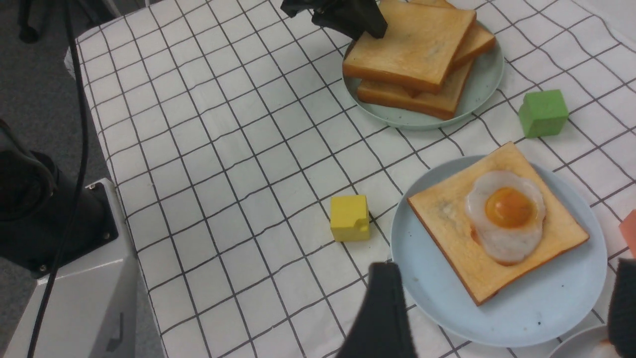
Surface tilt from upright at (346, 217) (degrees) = 88°
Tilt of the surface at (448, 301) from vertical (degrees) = 87°
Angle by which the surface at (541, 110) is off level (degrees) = 3°
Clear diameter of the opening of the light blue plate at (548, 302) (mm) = 181 mm
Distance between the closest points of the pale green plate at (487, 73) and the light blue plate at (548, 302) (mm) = 51 mm
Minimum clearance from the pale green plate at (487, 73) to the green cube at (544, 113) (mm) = 42 mm
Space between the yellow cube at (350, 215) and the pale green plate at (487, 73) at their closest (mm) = 103 mm
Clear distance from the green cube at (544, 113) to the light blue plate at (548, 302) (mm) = 47 mm
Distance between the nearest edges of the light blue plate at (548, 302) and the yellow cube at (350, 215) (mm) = 23 mm
